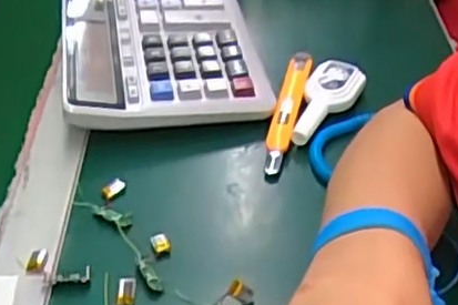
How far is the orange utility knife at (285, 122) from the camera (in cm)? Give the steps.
Opposite edges: (304, 52), (266, 177)
True span across the line of sight ≈ 10.0 cm
Span in the image = sqrt((304 - 266)^2 + (177 - 52)^2) = 131 px
Focal length ≈ 720 px
Distance from the camera = focal length * true span / span in the image = 720 * 10.0 / 131 = 55.0 cm
